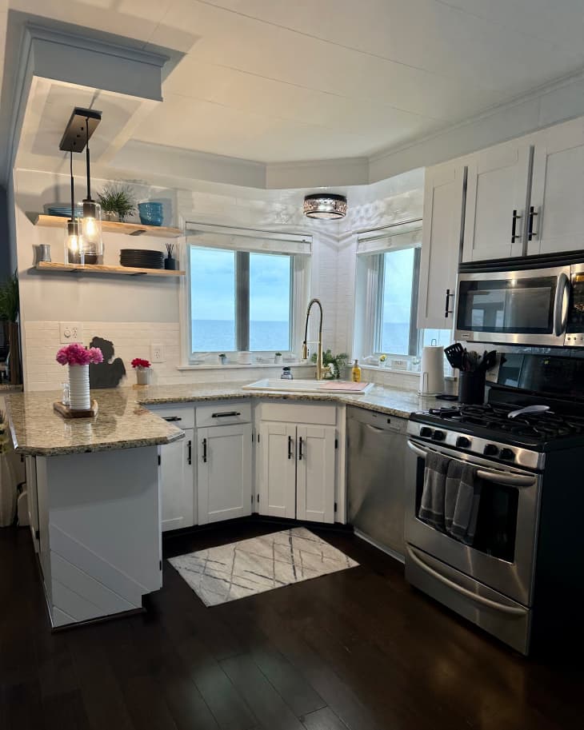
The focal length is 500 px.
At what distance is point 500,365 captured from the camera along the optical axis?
2.88 meters

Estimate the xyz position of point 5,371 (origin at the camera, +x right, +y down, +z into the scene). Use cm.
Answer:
(-210, 5, 370)

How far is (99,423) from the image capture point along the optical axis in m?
2.47

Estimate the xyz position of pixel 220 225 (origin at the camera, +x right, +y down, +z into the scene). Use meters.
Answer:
(-0.55, -1.08, 3.91)

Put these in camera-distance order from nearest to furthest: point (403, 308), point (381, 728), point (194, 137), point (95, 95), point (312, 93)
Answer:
1. point (381, 728)
2. point (95, 95)
3. point (312, 93)
4. point (194, 137)
5. point (403, 308)

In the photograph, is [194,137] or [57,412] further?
[194,137]

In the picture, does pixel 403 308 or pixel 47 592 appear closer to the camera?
pixel 47 592

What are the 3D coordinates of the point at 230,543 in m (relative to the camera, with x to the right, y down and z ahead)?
(-0.40, 1.15, 3.25)

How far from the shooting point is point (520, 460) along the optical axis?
2111 millimetres

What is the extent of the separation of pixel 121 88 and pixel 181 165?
1.35 m

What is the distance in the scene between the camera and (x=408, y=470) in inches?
108

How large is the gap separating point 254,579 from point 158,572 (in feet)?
1.89

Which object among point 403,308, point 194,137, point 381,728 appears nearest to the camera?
point 381,728

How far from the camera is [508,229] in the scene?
2625mm

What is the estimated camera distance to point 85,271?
342cm

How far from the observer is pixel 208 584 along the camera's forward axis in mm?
2729

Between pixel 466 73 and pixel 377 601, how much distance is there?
262 cm

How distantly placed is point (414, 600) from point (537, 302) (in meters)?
1.64

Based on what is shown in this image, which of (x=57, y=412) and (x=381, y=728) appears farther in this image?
(x=57, y=412)

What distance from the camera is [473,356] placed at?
2984mm

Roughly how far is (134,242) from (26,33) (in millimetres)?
1623

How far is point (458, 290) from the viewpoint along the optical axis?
2.89 m

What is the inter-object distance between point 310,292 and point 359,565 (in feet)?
7.45
